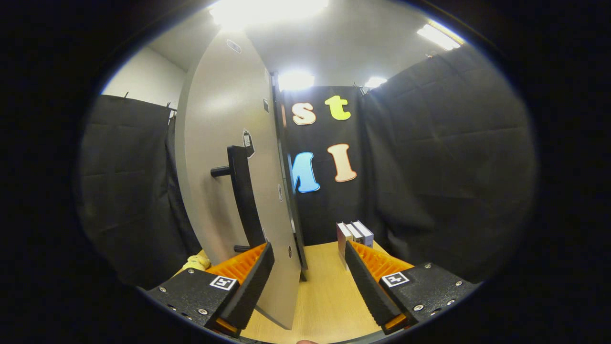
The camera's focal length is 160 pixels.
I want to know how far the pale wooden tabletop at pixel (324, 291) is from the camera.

44.2 centimeters

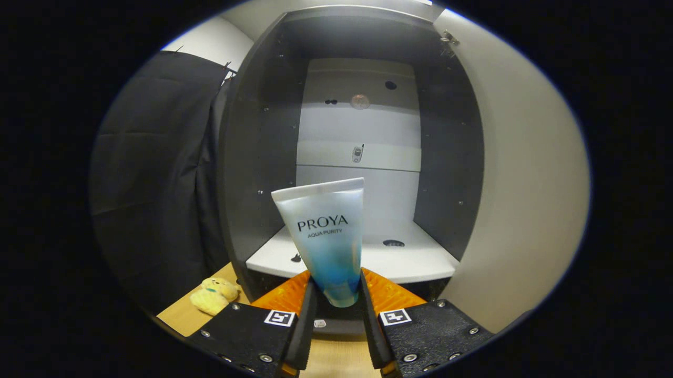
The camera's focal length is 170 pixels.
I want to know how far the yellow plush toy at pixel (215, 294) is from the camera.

30.3 centimeters

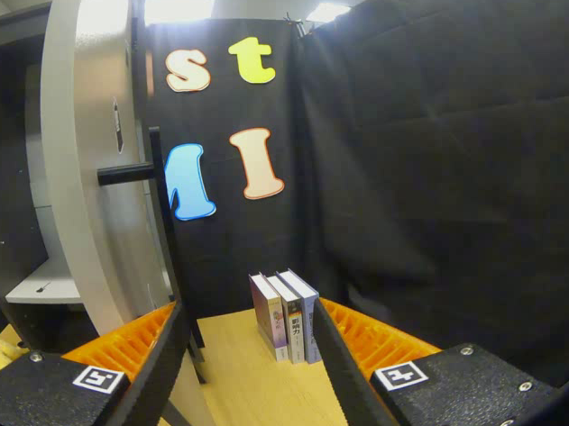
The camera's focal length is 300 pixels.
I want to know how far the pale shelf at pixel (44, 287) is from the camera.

42.9 centimeters

